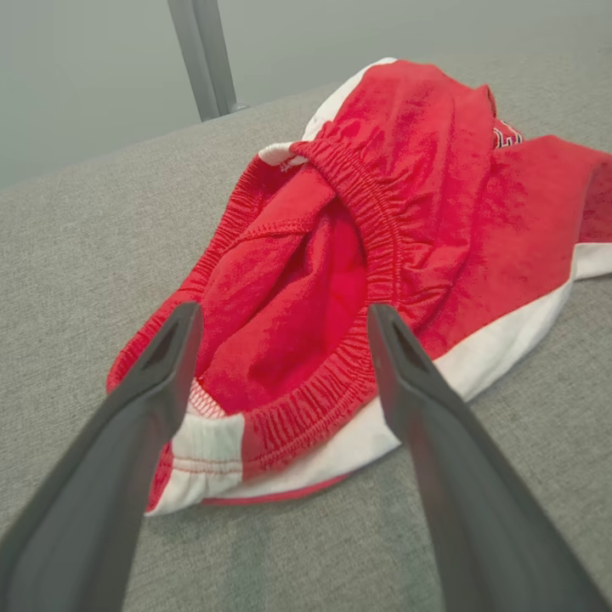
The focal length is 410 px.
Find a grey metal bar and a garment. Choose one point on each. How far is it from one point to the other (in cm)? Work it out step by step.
Grey metal bar: at (193, 31), depth: about 59.6 cm
Garment: at (424, 213), depth: about 18.4 cm
Difference in the image plane: about 39.0 cm
Depth difference = 59.6 - 18.4 = 41.2 cm
Straight-line distance = sqrt(difference in the image plane^2 + depth difference^2) = sqrt(39.0^2 + 41.2^2) = 56.7 cm
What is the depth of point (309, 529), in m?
0.146
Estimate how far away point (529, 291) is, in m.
0.162
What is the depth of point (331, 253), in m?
0.198
